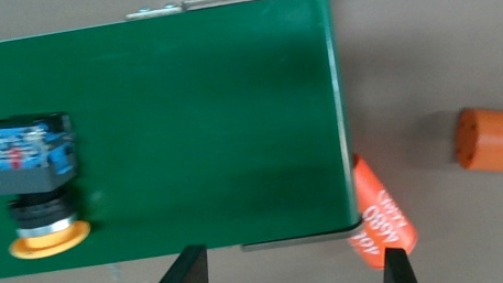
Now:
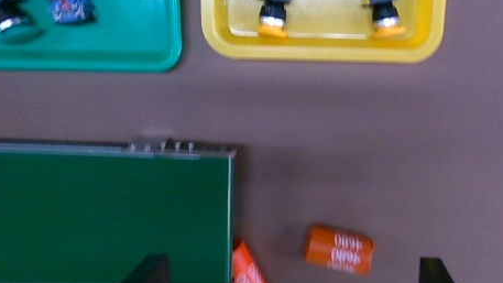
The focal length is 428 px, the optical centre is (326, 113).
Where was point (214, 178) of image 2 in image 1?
[301, 38]
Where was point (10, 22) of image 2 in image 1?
out of view
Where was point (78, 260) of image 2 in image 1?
[103, 225]
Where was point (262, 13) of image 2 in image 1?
out of view
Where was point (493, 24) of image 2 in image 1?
out of view
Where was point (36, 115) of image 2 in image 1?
out of view
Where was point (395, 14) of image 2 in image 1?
out of view
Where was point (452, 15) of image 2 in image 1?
out of view
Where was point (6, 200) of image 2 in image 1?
out of view
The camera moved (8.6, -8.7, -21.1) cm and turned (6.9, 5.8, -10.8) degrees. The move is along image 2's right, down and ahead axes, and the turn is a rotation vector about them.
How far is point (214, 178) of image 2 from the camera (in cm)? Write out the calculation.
In image 1: (301, 38)
Lens distortion: small
With the camera's turn undone = (301, 38) rotated by (-6.9, -5.8, 10.8) degrees = (268, 82)
Disparity in y = 82 - 178 = -96 px
Pixels from centre = 82 - 113 = -31 px
Depth = (focal length · move down - pixels from centre · move ahead) / disparity = (428 · (-8.7) - (-31) · (-21.1)) / (-96) = (-3723.6 - 654.1) / (-96) = -4377.7 / (-96) = 45.6 cm
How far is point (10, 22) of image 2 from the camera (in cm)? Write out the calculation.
In image 1: out of view, so can't triangulate
Depth ≈ 44.1 cm
